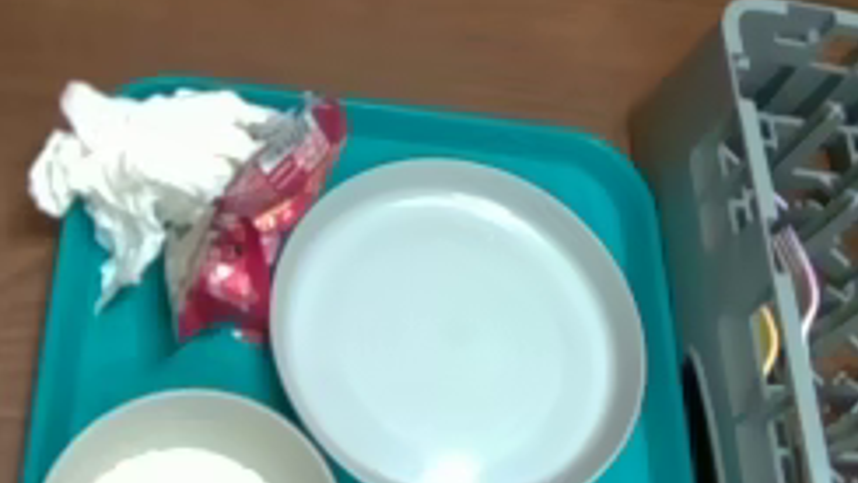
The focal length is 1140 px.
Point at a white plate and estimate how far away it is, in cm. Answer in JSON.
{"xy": [457, 320], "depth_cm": 56.5}
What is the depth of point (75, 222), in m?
0.522
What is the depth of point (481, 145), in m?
0.620
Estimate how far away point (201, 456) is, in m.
0.489
